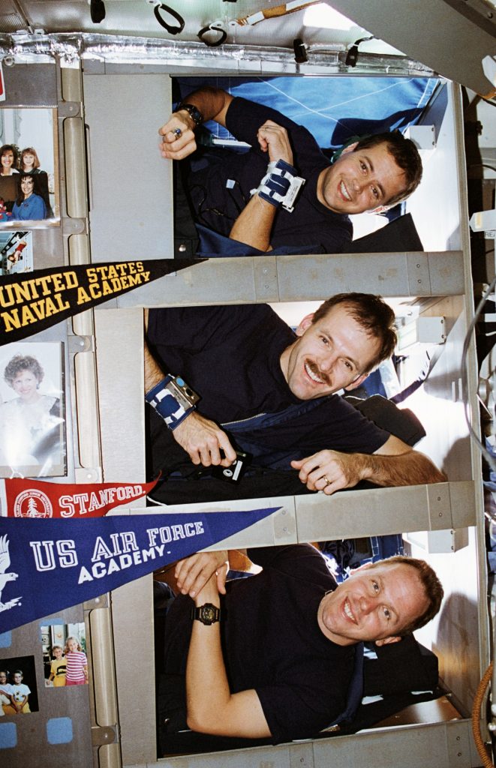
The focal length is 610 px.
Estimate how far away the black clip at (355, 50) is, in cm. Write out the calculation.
Opposite edges: (365, 37), (346, 66)
Real size ≈ 14.4 cm
Apparent size = √((365 − 346)² + (66 − 37)²) = 35 px
Distance = focal length × real size ÷ apparent size = 610 × 14.4 ÷ 35 = 251.0 cm
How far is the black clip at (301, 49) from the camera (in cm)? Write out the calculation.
Opposite edges: (298, 37), (301, 64)
Real size ≈ 10.9 cm
Apparent size = √((301 − 298)² + (64 − 37)²) = 27 px
Distance = focal length × real size ÷ apparent size = 610 × 10.9 ÷ 27 = 246.3 cm
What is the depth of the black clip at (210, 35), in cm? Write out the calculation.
Opposite edges: (197, 35), (227, 35)
Real size ≈ 12.2 cm
Apparent size = 227 − 197 = 30 px
Distance = focal length × real size ÷ apparent size = 610 × 12.2 ÷ 30 = 248.1 cm
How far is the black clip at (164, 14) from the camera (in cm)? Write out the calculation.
Opposite edges: (155, 5), (181, 32)
Real size ≈ 14.8 cm
Apparent size = √((181 − 155)² + (32 − 5)²) = 37 px
Distance = focal length × real size ÷ apparent size = 610 × 14.8 ÷ 37 = 244.0 cm
